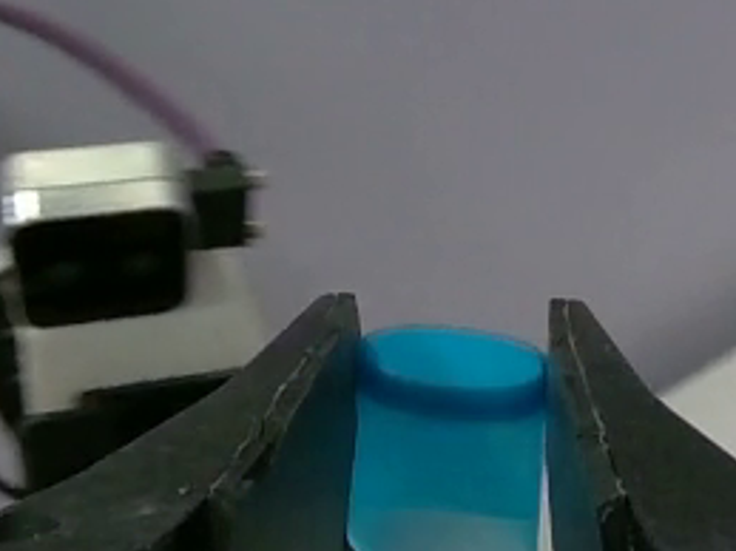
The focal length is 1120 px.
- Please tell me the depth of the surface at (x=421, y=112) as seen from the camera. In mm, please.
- 806 mm
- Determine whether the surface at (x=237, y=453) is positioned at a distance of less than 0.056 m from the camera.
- Nope
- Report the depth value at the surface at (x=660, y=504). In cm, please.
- 8.0 cm
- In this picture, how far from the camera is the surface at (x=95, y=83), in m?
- 0.763 m
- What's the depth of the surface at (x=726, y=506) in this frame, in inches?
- 3.1 in
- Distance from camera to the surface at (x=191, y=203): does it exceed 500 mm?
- Nope
